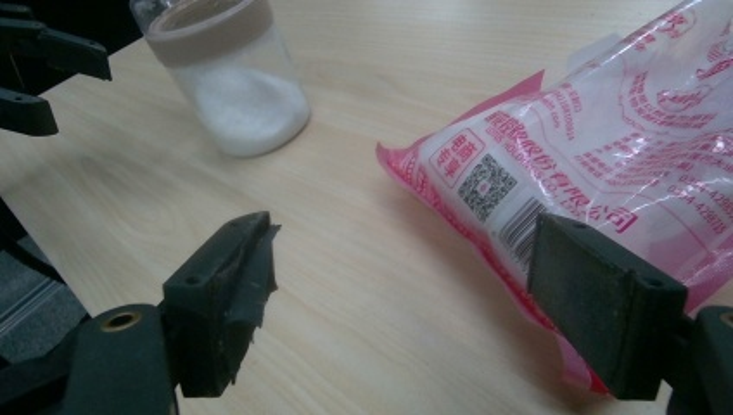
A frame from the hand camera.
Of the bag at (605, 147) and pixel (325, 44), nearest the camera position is the bag at (605, 147).
